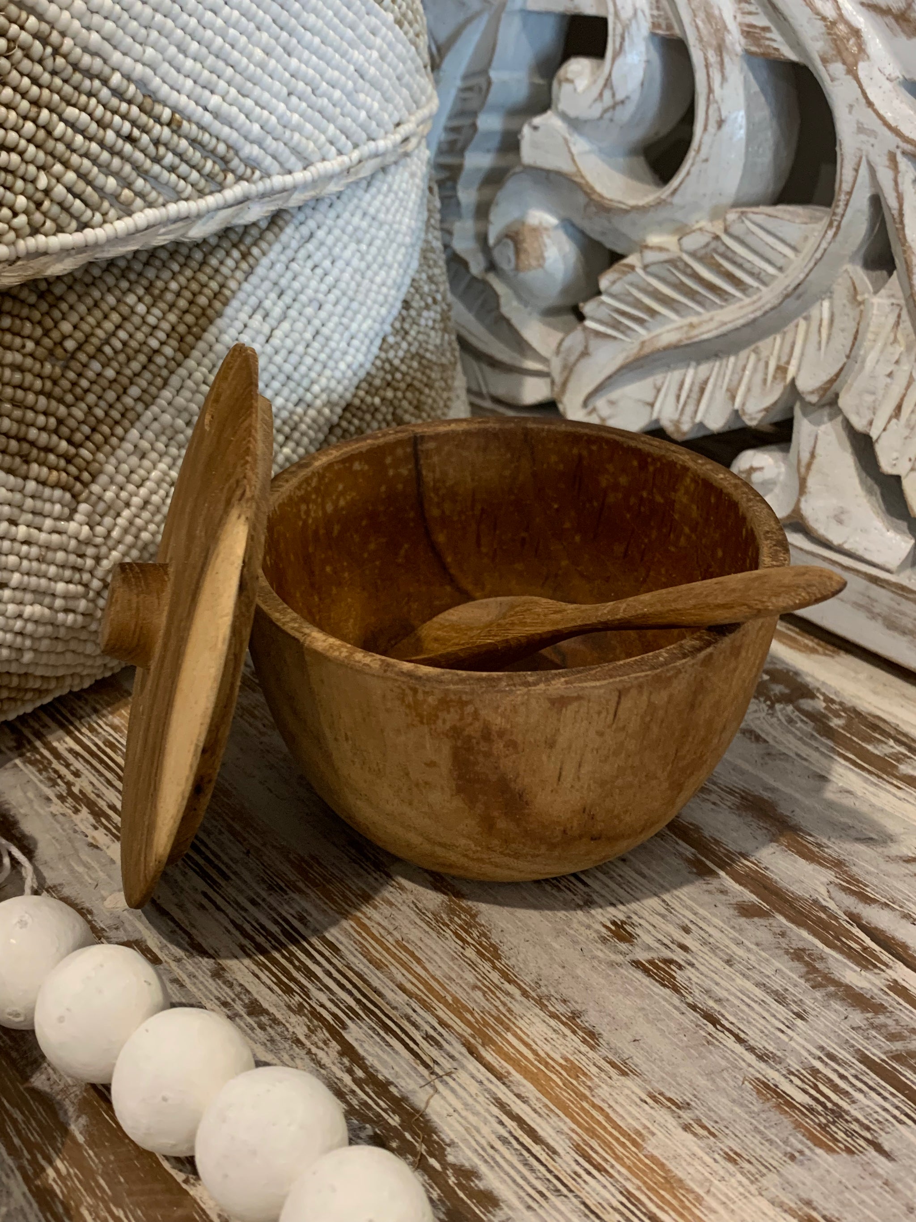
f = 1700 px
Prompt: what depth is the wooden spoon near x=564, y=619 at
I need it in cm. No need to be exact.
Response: 40 cm

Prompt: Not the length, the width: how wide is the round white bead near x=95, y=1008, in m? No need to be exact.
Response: 0.03 m

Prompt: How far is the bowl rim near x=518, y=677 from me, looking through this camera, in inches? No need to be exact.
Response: 14 in

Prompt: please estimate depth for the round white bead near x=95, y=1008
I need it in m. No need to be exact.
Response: 0.35 m

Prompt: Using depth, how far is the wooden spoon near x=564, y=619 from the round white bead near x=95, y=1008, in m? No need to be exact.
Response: 0.14 m

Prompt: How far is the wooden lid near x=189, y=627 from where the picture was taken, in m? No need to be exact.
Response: 0.36 m

